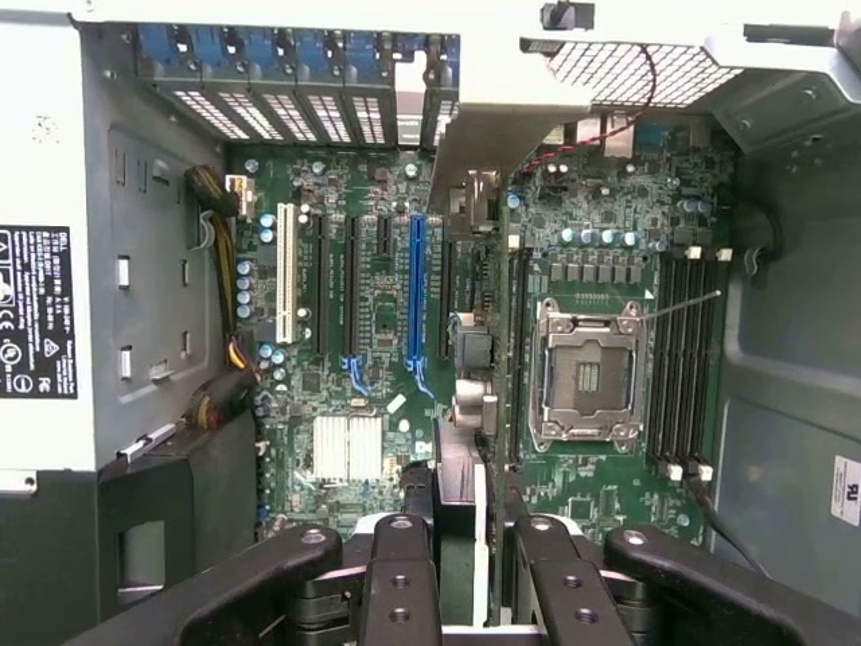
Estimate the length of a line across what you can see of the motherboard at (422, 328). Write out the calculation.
Actual size ~ 31.8 cm
Edges: (239, 326), (721, 333)
Size in the image = sqrt((721 - 239)**2 + (333 - 326)**2) = 482 px
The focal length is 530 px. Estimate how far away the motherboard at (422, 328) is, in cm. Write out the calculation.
Distance = focal length * actual size / size in the image = 530 * 31.8 / 482 = 35.0 cm
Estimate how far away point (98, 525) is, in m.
0.203
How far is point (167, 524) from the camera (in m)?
0.227
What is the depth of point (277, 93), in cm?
23.9
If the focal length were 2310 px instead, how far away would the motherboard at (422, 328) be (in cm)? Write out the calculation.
Distance = focal length * actual size / size in the image = 2310 * 31.8 / 482 = 152.4 cm
